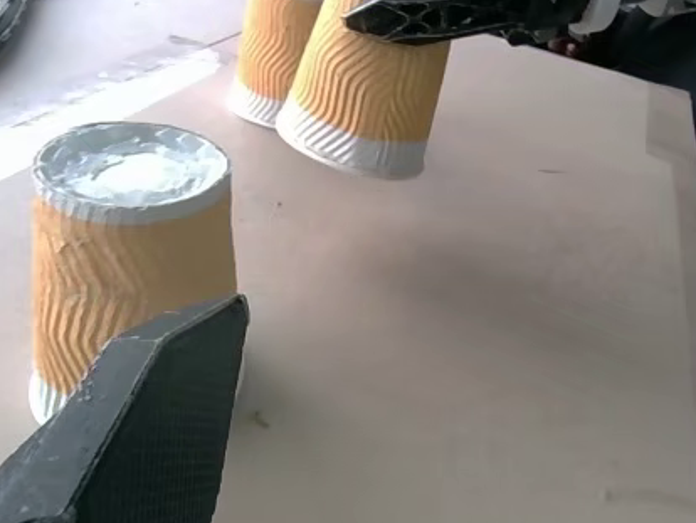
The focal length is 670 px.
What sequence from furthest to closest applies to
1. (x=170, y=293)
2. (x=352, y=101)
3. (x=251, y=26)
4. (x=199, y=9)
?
(x=199, y=9) → (x=251, y=26) → (x=352, y=101) → (x=170, y=293)

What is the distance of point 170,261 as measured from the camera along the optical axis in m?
0.186

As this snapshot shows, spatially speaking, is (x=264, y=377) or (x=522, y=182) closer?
(x=264, y=377)

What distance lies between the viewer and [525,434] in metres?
0.239

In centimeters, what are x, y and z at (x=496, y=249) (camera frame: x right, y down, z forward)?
(7.9, -0.6, 34.2)

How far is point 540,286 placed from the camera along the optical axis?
321mm

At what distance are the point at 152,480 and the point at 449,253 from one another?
0.895 ft

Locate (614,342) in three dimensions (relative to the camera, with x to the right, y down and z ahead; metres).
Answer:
(0.122, 0.037, 0.292)

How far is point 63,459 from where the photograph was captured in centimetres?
6.3

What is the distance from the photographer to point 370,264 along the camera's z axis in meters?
0.313

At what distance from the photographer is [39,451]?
2.55 inches

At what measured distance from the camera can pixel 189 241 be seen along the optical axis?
18.7 cm

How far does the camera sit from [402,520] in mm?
204

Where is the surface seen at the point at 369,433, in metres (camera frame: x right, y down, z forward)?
(0.008, 0.060, 0.231)

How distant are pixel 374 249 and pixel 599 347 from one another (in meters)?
0.115

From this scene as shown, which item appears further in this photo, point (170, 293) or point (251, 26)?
point (251, 26)

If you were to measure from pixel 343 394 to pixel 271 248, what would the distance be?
9.2cm

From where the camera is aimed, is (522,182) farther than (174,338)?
Yes

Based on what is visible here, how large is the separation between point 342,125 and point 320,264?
0.068m

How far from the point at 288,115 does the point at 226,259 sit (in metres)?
0.157

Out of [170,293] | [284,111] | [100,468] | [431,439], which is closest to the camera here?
[100,468]

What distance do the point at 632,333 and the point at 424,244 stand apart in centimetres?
11.0

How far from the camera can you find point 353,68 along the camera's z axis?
0.988 ft
